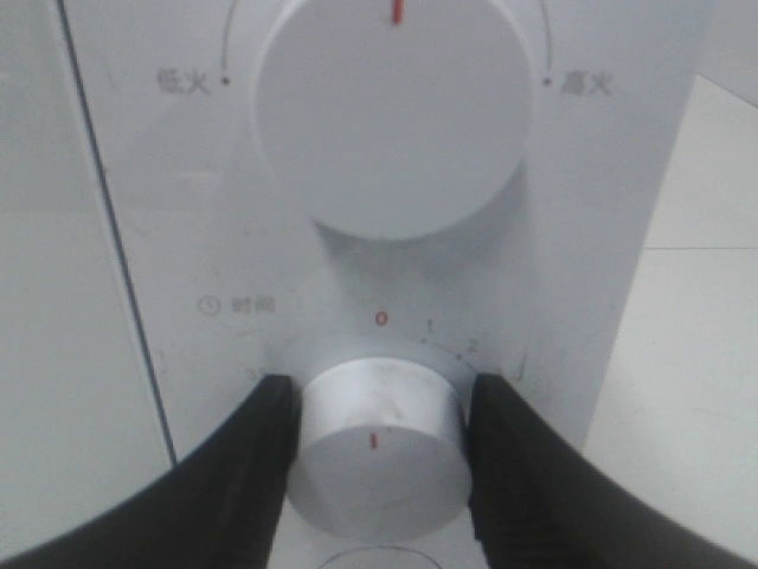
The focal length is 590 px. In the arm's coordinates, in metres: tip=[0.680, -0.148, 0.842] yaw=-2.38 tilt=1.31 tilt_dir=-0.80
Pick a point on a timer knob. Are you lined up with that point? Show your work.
Timer knob: pixel (377, 455)
Going straight down, the gripper lands at: (380, 416)
Offset right in the picture ≈ 0.000 m
Offset up in the picture ≈ -0.011 m
Picture right, in the arm's axes = (cos(yaw), sin(yaw)) = (cos(-2.38), sin(-2.38)) = (-0.724, -0.690)
Picture up, in the arm's axes = (-sin(yaw), cos(yaw)) = (0.690, -0.724)
Move = offset right * picture right + offset up * picture up = 0.000 * (-0.724, -0.690) + (-0.011) * (0.690, -0.724) = (-0.008, 0.008) m
Target = tip + move = (0.680, -0.148) + (-0.008, 0.008) = (0.672, -0.140) m
Length of the move = sqrt((-0.008)^2 + 0.008^2) = 0.011 m
Lined up (within 0.02 m)? 0.011 < 0.02, so yes
